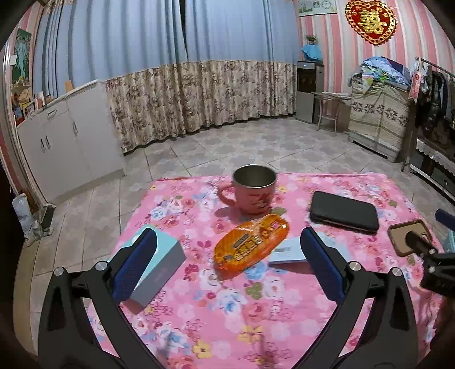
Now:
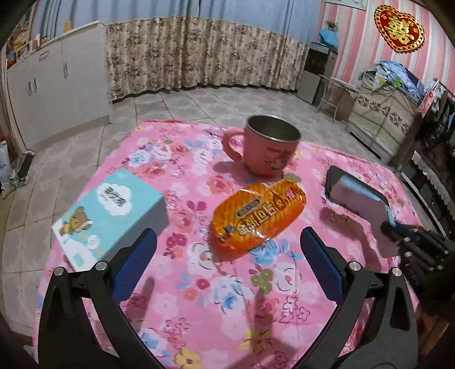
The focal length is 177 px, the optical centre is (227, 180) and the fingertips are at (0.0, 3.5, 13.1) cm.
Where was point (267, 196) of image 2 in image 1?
[255, 230]
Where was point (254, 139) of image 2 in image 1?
[239, 189]
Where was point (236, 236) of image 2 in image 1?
[233, 262]
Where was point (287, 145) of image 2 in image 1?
[264, 189]
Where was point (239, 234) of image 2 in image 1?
[235, 260]
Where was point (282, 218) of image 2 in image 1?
[268, 244]
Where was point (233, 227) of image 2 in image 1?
[230, 256]
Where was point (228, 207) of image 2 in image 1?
[226, 242]
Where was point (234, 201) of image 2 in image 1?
[230, 237]
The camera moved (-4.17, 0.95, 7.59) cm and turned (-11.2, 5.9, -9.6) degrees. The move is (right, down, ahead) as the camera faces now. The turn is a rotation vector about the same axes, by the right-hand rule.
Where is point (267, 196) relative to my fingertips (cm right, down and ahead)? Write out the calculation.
Match in image 1: (255, 230)
Lens distortion: small
Corrected for the turn = (255, 230) rotated by (11.2, -5.9, 9.6) degrees = (230, 196)
Disparity in x = 230 - 267 = -37 px
Pixels from centre = 230 - 227 = 3 px
Depth = (focal length * move right - pixels from centre * move ahead) / disparity = (177 * (-4.17) - 3 * 7.59) / (-37) = (-738.09 - 22.77) / (-37) = -760.86 / (-37) = 20.6 cm
Right of the camera = (x - centre x) * depth / focal length = (267 - 227) * 20.6 / 177 = 4.7 cm
Down from the camera = (y - centre y) * depth / focal length = (196 - 180) * 20.6 / 177 = 1.9 cm
Offset = (right, down, depth) - fingertips = (4.7, 1.9, 20.6) - (0.0, 3.5, 13.1) = (4.7, -1.6, 7.5) cm
Between the fingers? no
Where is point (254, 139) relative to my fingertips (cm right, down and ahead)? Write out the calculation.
Match in image 1: (239, 189)
Lens distortion: small
Corrected for the turn = (239, 189) rotated by (11.2, -5.9, 9.6) degrees = (222, 155)
Disparity in x = 222 - 254 = -32 px
Pixels from centre = 222 - 227 = -5 px
Depth = (focal length * move right - pixels from centre * move ahead) / disparity = (177 * (-4.17) - (-5) * 7.59) / (-32) = (-738.09 - (-37.95)) / (-32) = -700.14 / (-32) = 21.9 cm
Right of the camera = (x - centre x) * depth / focal length = (254 - 227) * 21.9 / 177 = 3.3 cm
Down from the camera = (y - centre y) * depth / focal length = (139 - 180) * 21.9 / 177 = -5.1 cm
Offset = (right, down, depth) - fingertips = (3.3, -5.1, 21.9) - (0.0, 3.5, 13.1) = (3.3, -8.6, 8.8) cm
Between the fingers? no
